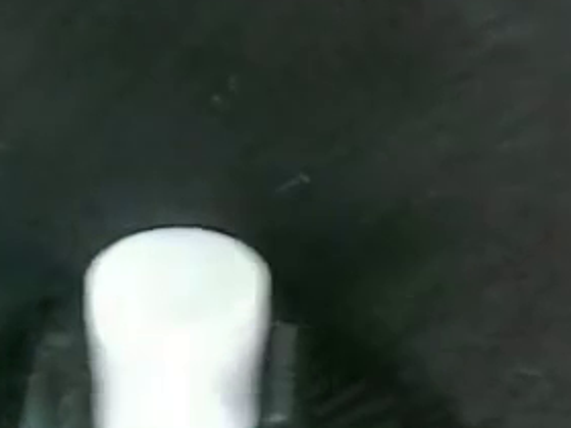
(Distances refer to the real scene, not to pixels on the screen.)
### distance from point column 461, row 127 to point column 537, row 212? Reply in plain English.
Looks like 1.6 centimeters.

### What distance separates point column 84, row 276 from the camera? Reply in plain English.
Roughly 12.8 centimeters from the viewpoint.

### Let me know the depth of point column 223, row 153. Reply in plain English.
11.8 centimeters from the camera.

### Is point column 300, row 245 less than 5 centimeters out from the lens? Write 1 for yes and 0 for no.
0

